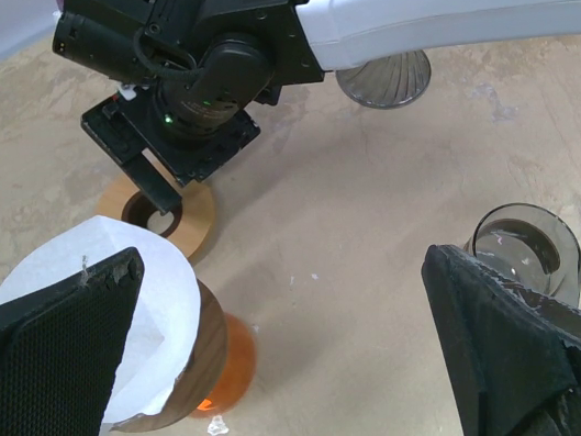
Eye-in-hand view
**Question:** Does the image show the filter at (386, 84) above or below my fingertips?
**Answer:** Above

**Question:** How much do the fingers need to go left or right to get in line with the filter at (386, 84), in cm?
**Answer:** Right by 8.7 centimeters

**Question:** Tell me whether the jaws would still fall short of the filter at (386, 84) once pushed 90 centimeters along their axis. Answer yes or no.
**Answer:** No

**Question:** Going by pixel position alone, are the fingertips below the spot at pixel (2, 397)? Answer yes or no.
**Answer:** No

